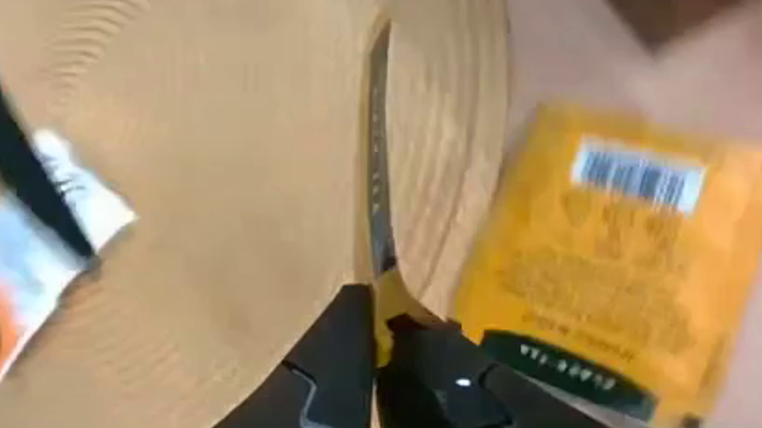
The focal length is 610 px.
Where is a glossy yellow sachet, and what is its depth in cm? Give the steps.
Pixel: (610, 271)
Endpoints: (571, 392), (656, 126)
Apparent span = sqrt((656 - 571)**2 + (392 - 126)**2) = 279 px
True span ~ 7.4 cm
Distance = focal length * true span / apparent span = 610 * 7.4 / 279 = 16.2 cm
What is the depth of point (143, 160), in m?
0.230
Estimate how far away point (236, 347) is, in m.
0.194
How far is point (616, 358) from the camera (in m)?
0.148
